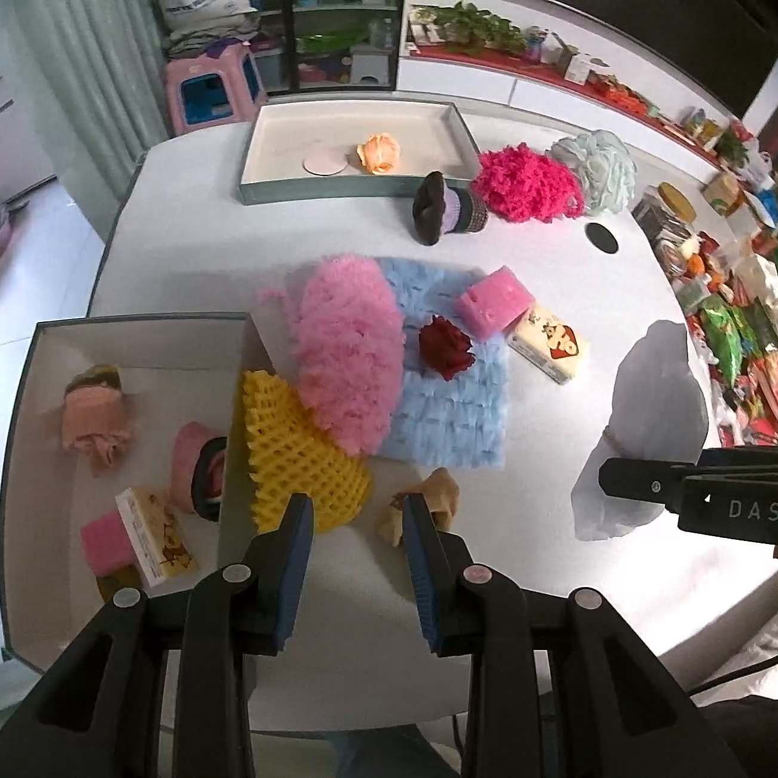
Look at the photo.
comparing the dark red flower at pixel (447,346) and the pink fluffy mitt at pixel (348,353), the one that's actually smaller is the dark red flower.
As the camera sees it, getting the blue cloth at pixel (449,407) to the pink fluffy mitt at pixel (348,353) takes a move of 8.4 cm to the left, 3.6 cm up and 5.9 cm back.
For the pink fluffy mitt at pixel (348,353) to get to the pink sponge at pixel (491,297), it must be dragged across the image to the right.
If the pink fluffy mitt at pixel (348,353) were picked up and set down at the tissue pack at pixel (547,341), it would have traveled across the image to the right.
